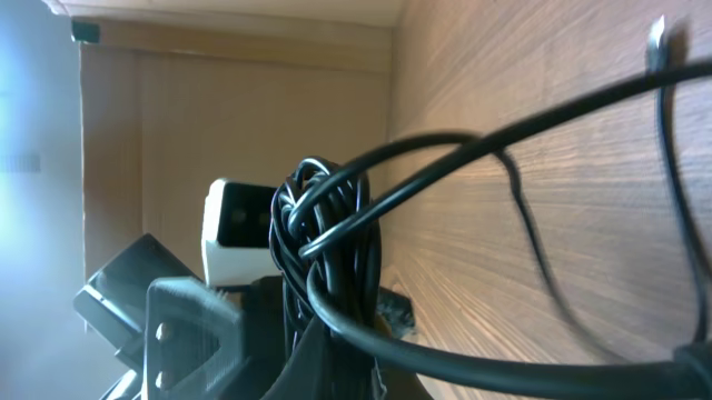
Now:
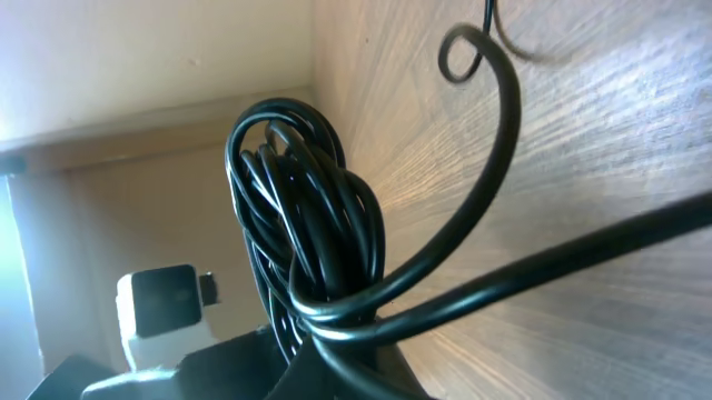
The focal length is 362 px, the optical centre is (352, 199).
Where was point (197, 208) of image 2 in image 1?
[251, 122]
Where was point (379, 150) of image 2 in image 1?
[466, 118]
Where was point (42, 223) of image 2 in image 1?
[106, 97]
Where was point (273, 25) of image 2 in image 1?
out of view
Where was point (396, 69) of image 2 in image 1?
[526, 41]
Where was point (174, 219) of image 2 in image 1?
[227, 127]
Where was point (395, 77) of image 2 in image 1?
[520, 48]
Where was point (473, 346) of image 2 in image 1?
[513, 332]
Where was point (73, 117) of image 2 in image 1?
out of view
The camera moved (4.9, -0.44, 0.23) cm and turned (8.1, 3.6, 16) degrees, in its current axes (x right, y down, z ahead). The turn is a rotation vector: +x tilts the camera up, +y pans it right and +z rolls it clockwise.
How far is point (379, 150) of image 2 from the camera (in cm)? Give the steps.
Match in image 1: (466, 118)
Lens distortion: small
Corrected for the turn = (466, 118) rotated by (-8.1, -3.6, -16) degrees = (421, 147)
Shift in x = 421 − 379 = 42 px
Pixels from centre = 421 − 352 = 69 px
Depth = (focal length × move right − pixels from centre × move ahead) / shift = (362 × 4.9 − 69 × 0.23) / 42 = (1773.8 − 15.87) / 42 = 1757.93 / 42 = 41.9 cm
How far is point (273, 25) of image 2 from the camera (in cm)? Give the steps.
Match in image 1: out of view, so can't triangulate
Estimated depth ≈ 65.4 cm
